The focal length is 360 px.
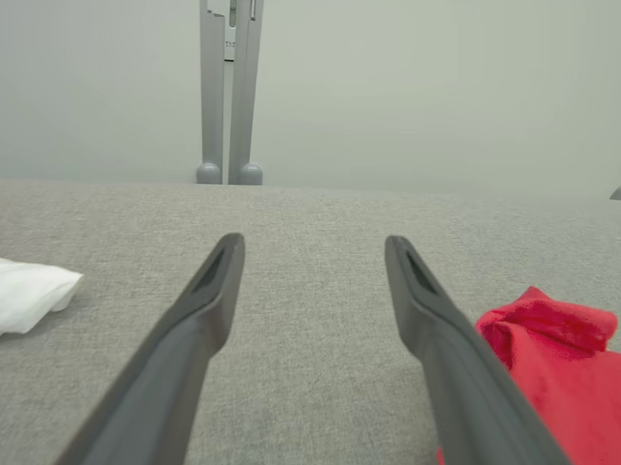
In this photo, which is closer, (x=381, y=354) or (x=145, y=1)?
(x=381, y=354)

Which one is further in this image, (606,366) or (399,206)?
(399,206)

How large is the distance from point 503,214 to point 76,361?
0.389m

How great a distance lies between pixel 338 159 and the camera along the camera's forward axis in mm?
667

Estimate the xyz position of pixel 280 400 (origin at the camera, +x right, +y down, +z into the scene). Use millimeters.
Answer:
(-15, 82, 174)

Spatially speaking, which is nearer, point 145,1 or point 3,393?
point 3,393

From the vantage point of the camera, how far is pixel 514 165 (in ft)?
2.541

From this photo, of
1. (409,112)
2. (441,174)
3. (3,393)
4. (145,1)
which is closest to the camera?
(3,393)

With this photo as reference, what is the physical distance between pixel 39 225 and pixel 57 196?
4.7 centimetres

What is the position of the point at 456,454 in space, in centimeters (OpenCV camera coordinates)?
(2.6, 3.9, 6.3)

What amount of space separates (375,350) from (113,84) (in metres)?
0.512

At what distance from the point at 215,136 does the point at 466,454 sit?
59.0cm

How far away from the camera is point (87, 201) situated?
283 mm

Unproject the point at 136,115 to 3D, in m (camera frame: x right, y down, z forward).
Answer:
(-0.264, -0.178, 0.531)

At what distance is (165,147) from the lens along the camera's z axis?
57.3cm

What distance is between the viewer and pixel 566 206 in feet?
1.414

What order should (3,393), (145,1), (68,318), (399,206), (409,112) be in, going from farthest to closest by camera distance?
(409,112), (145,1), (399,206), (68,318), (3,393)

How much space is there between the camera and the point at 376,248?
0.284m

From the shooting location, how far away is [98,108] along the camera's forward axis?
509 millimetres

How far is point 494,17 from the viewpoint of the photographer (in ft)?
1.847

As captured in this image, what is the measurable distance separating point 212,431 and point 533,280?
0.844 ft

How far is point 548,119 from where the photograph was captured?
713 millimetres

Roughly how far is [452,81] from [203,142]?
43.9 cm
